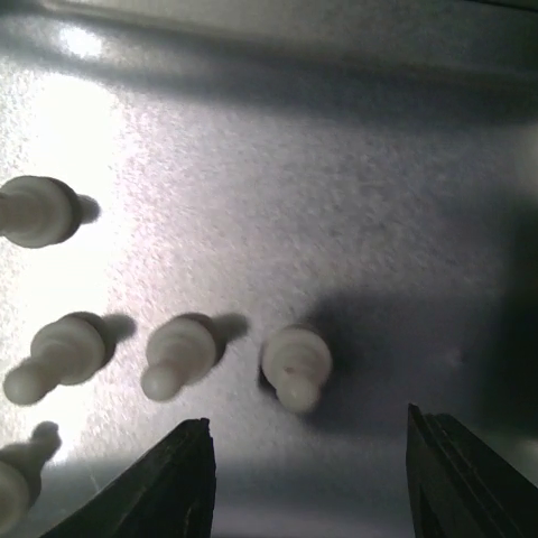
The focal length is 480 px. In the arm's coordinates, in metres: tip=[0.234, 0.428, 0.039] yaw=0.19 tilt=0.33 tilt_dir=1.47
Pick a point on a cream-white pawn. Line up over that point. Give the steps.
Cream-white pawn: at (185, 342)
Going straight down, the gripper lands at: (312, 395)
Error right in the image ≈ -0.031 m
Error up in the image ≈ 0.016 m
Image right, in the arm's axes = (cos(yaw), sin(yaw)) = (cos(0.19), sin(0.19)) = (0.982, 0.189)
Image up, in the arm's axes = (-sin(yaw), cos(yaw)) = (-0.189, 0.982)
Move = error right × image right + error up × image up = -0.031 × (0.982, 0.189) + 0.016 × (-0.189, 0.982) = (-0.033, 0.010) m
New position = tip + move = (0.234, 0.428) + (-0.033, 0.010) = (0.201, 0.438) m
Length of the move = √((-0.033)² + 0.010²) = 0.034 m
Already lined up (within 0.02 m)? 0.034 ≥ 0.02, so no
